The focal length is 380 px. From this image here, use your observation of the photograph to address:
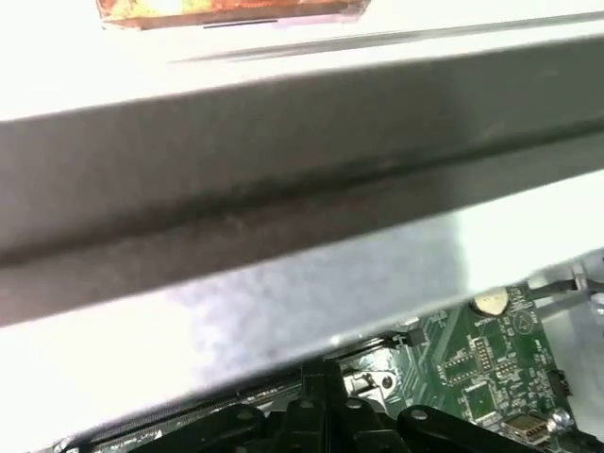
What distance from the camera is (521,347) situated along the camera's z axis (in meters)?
0.196

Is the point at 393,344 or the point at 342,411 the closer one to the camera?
the point at 342,411

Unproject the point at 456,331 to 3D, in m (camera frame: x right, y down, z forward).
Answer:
(0.079, 0.051, 0.189)

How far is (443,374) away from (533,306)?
6.7cm

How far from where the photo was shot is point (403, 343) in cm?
16.7

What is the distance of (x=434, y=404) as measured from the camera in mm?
179

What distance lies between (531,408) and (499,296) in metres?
0.060

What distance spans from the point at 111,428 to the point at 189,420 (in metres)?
0.031

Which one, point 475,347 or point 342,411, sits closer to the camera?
point 342,411

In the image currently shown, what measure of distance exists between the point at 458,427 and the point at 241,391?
87 mm

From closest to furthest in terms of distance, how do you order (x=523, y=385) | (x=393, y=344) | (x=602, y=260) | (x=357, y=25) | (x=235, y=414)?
(x=235, y=414) < (x=393, y=344) < (x=523, y=385) < (x=602, y=260) < (x=357, y=25)

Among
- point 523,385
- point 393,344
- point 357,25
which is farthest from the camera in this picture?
point 357,25

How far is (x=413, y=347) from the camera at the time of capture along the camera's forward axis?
0.597 ft

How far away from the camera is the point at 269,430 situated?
0.129 meters

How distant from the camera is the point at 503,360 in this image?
0.192 metres

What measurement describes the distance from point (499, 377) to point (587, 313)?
0.280 feet

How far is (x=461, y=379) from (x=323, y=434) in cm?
9.8

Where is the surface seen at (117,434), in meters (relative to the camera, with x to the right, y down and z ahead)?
(-0.073, 0.081, 0.147)

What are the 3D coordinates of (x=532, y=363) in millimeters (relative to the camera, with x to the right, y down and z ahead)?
(123, 70, 196)

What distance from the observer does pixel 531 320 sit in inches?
7.87

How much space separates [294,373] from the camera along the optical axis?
0.167 metres

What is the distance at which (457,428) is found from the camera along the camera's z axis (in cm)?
12.1

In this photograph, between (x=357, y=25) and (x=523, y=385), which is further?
(x=357, y=25)
